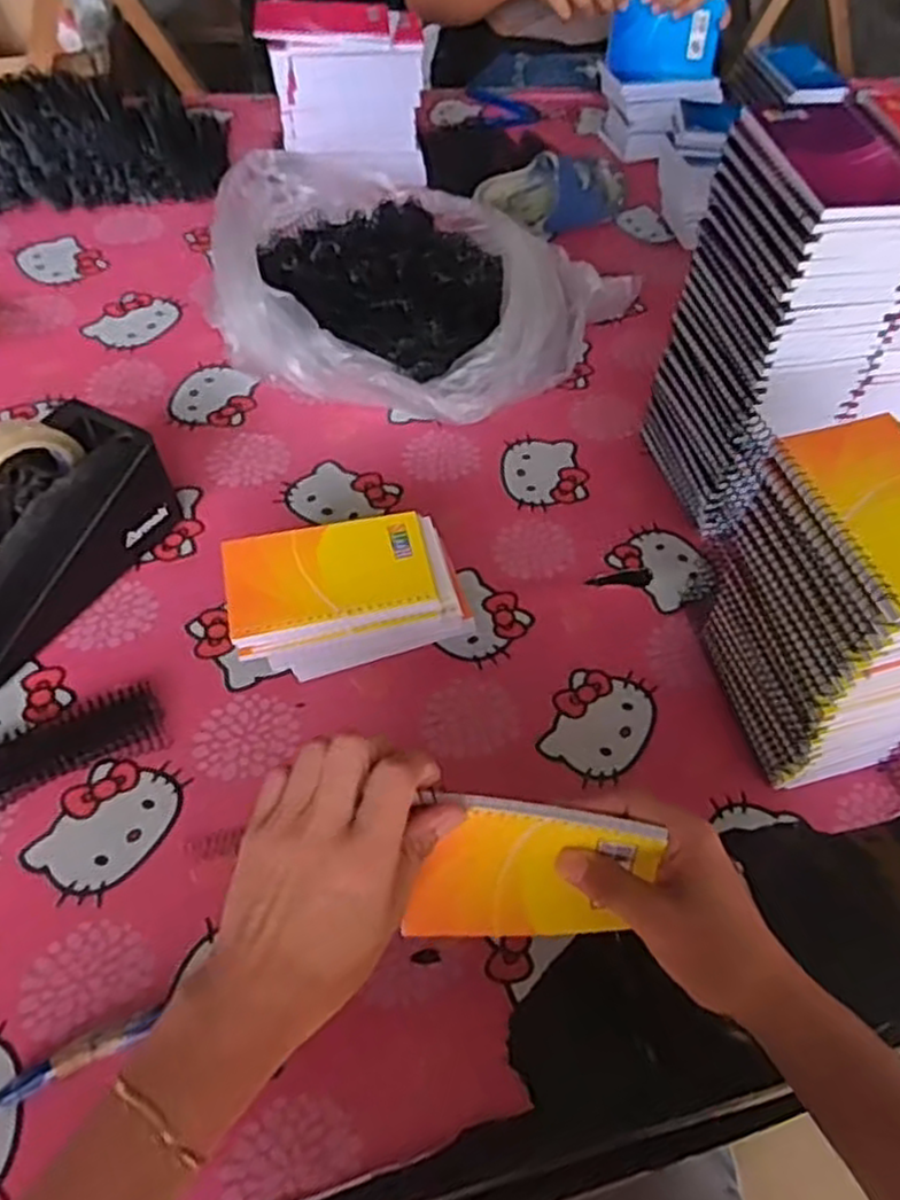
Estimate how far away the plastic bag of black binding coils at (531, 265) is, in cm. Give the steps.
Edges: (216, 195), (622, 317)
Real size ≈ 39.5 cm
Apparent size = √((622 - 216)² + (317 - 195)²) = 424 px
Focal length ≈ 840 px
Distance from the camera = focal length × real size / apparent size = 840 × 39.5 / 424 = 78.3 cm
